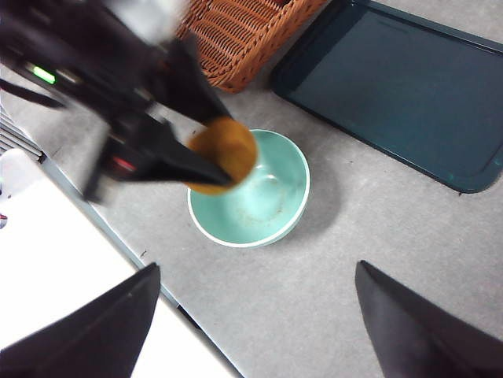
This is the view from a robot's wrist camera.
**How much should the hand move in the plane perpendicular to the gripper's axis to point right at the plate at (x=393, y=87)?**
Right 0.147 metres; up 0.034 metres.

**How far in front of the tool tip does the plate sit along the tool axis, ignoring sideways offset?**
0.295 metres.

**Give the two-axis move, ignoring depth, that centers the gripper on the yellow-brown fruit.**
Left 0.023 metres; up 0.006 metres.

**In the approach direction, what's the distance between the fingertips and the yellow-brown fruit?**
0.141 metres.

